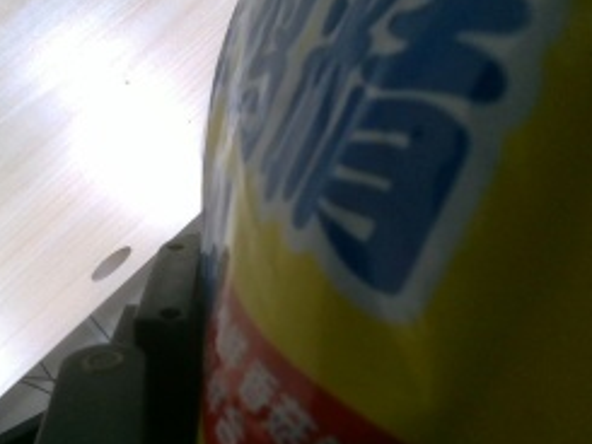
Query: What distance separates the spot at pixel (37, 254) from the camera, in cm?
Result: 30.9
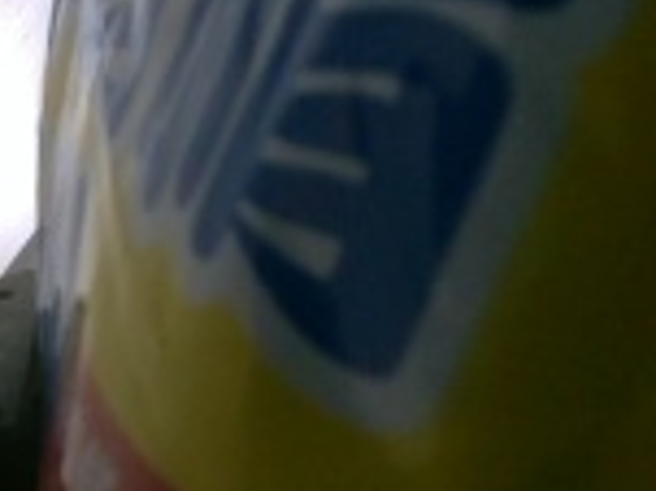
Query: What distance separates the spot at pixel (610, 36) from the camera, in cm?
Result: 5.2
